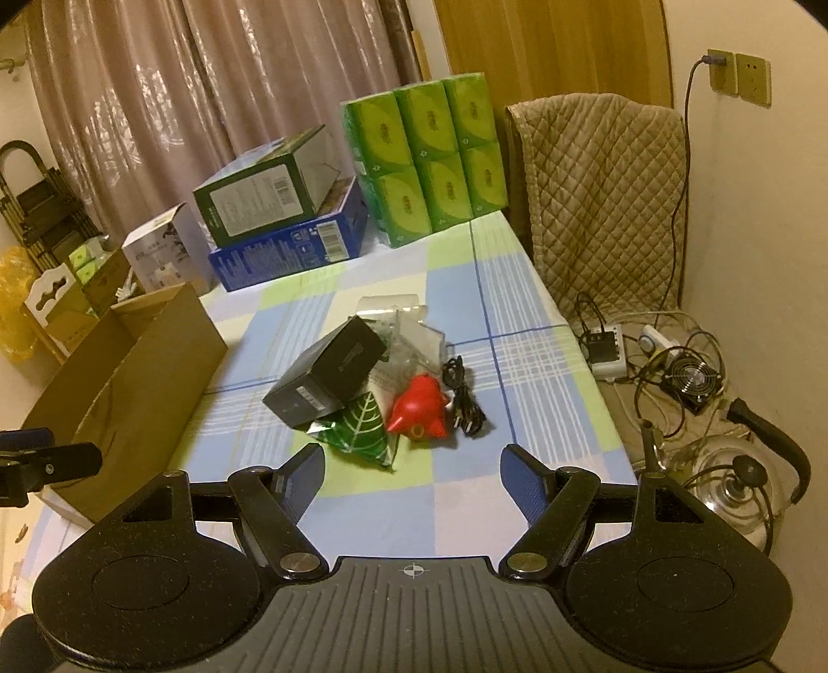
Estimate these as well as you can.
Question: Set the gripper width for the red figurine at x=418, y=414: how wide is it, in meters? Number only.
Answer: 0.045

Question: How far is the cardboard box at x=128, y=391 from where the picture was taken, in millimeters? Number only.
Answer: 350

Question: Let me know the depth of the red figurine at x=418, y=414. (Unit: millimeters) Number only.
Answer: 330

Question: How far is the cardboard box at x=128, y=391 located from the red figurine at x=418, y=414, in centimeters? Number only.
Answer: 32.6

